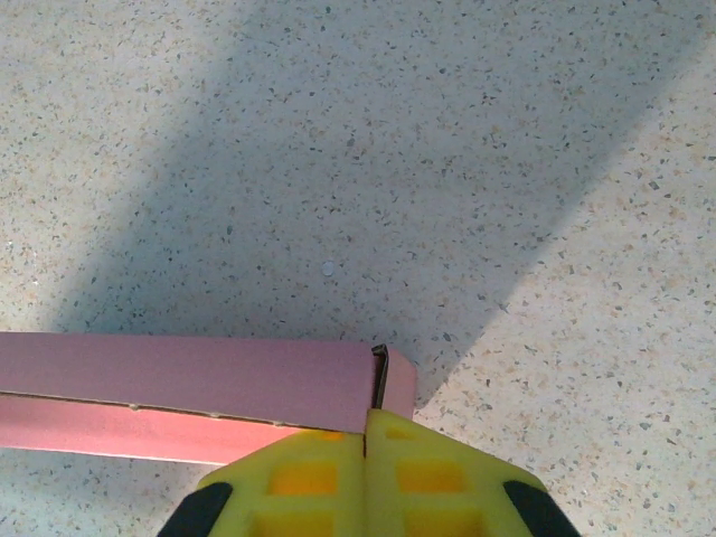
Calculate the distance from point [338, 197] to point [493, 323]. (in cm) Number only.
10.6
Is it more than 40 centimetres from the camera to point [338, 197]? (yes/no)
No
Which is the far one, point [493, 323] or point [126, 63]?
point [126, 63]
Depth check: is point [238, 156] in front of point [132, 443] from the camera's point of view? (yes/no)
No
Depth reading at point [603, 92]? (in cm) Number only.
22.0
